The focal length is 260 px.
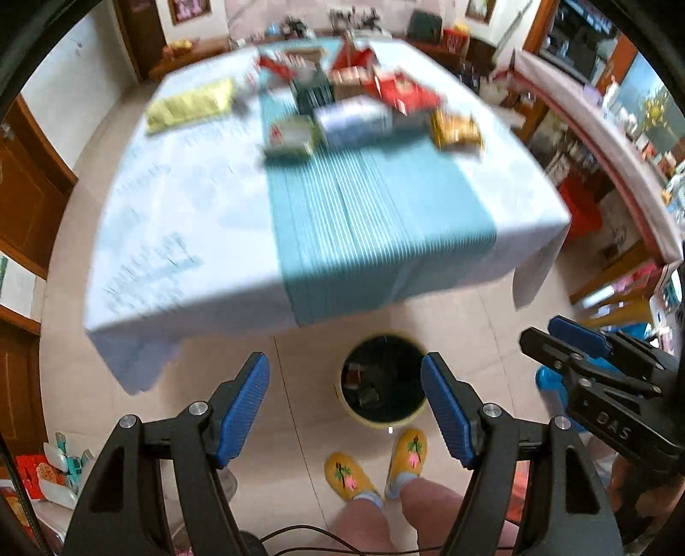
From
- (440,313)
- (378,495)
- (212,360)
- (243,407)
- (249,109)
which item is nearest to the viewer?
(243,407)

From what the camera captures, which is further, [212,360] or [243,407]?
[212,360]

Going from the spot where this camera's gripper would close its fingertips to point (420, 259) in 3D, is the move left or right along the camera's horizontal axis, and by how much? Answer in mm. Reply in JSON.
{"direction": "right", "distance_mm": 75}

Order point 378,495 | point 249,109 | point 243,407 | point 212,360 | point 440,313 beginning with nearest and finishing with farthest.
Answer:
point 243,407, point 249,109, point 378,495, point 212,360, point 440,313

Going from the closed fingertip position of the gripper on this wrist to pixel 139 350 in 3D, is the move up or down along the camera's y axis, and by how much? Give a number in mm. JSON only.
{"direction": "down", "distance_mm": 43}

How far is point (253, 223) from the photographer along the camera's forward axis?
229 mm

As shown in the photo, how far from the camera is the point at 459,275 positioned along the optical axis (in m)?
0.31

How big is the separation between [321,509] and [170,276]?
0.85m

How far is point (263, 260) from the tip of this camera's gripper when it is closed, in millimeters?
124

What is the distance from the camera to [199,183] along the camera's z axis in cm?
24.7

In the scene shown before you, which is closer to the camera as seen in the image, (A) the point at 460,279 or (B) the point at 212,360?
(A) the point at 460,279

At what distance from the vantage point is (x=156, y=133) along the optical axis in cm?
28.9

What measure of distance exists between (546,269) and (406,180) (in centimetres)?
31.3

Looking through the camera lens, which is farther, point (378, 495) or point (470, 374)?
point (470, 374)

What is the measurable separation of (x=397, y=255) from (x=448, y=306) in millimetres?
758

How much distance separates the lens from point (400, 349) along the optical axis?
691 mm

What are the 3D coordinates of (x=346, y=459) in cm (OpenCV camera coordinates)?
(1.7, 51.9, 68.6)

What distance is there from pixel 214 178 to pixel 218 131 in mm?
98

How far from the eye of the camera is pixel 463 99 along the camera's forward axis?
349 millimetres

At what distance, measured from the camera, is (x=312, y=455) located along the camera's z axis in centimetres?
70.6

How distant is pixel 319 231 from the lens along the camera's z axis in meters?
0.23

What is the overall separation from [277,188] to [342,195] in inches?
2.59

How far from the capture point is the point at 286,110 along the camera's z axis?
11.81 inches

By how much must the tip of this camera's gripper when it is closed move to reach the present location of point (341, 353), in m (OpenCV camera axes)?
(0.000, 0.169, 0.698)

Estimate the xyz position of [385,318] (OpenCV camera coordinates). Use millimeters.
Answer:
(149, 99, 875)

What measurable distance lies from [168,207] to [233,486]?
0.85 meters

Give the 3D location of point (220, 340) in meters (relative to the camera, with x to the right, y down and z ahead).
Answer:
(-0.409, 0.173, 0.820)
